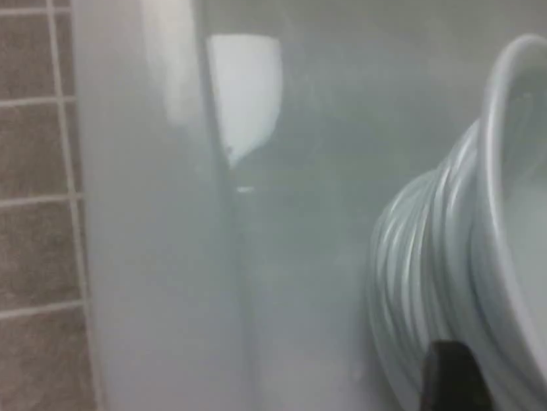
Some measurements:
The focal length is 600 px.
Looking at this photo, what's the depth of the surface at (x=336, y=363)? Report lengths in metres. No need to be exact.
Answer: About 0.26 meters
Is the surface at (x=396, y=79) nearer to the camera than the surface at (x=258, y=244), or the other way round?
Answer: The surface at (x=258, y=244)
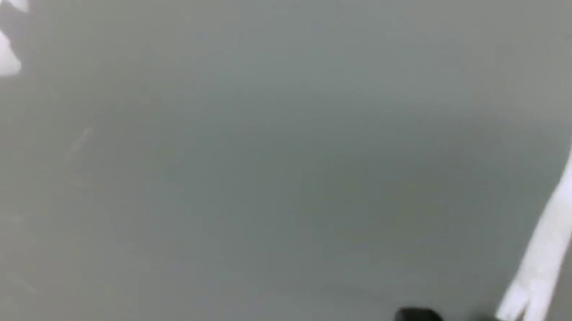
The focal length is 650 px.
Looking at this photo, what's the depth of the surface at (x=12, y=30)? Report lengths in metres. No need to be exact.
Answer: About 0.16 meters
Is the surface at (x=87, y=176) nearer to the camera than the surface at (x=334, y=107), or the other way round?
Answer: The surface at (x=334, y=107)
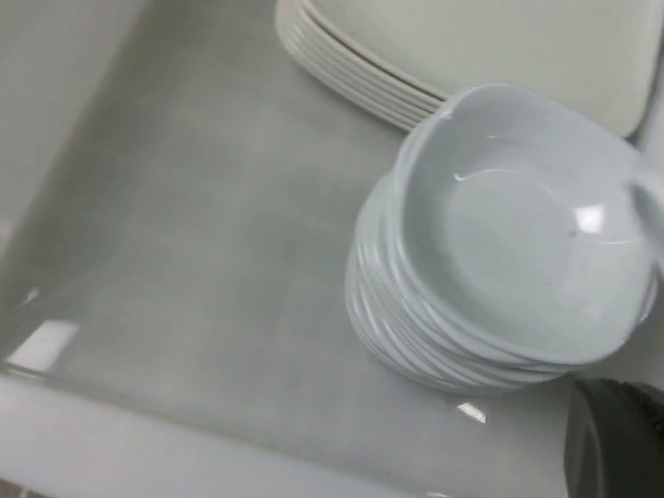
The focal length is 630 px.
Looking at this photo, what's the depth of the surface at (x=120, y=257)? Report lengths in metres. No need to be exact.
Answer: About 0.36 meters
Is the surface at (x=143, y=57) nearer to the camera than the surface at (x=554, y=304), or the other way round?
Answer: The surface at (x=554, y=304)
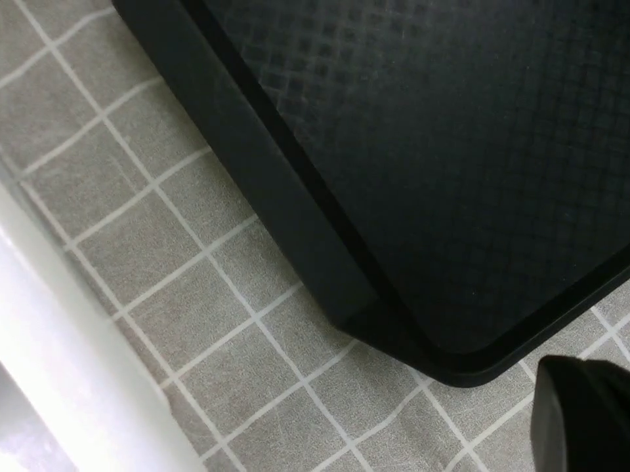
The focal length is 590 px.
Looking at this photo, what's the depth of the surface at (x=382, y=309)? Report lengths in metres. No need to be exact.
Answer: About 0.26 meters
